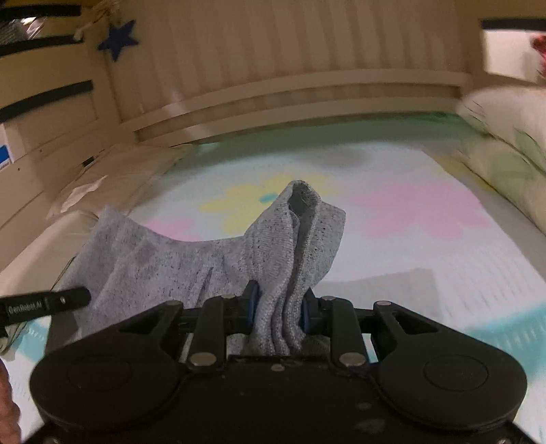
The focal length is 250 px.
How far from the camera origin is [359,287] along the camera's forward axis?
0.357 meters

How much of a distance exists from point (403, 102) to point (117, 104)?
151.8cm

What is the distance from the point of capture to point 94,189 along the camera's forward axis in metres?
0.817

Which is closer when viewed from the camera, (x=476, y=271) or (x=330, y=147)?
(x=476, y=271)

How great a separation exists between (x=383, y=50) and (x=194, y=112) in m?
0.953

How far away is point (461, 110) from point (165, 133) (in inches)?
52.07

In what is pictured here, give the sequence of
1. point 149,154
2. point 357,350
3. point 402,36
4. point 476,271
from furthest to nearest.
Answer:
point 149,154, point 402,36, point 476,271, point 357,350

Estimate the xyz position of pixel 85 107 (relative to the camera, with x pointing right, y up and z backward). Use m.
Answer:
(-1.013, 0.657, -0.912)

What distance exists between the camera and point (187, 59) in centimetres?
96.9

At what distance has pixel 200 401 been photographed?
0.044 metres

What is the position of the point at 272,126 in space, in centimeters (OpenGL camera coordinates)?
(-3.8, 51.2, -114.4)

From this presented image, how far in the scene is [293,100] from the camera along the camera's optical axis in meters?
1.036

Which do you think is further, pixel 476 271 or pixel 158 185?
pixel 158 185

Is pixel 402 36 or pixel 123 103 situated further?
pixel 123 103

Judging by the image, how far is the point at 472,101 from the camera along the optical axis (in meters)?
0.489

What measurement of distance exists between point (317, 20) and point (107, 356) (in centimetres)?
126.3

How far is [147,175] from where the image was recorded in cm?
94.7

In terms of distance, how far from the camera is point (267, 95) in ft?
3.399

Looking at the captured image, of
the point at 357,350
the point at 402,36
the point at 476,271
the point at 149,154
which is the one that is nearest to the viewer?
the point at 357,350

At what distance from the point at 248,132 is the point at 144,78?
668 millimetres

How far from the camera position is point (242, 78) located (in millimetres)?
1015

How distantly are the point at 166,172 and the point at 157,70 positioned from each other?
0.576 m

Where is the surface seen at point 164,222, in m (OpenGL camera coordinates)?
(-0.329, 0.032, -0.674)
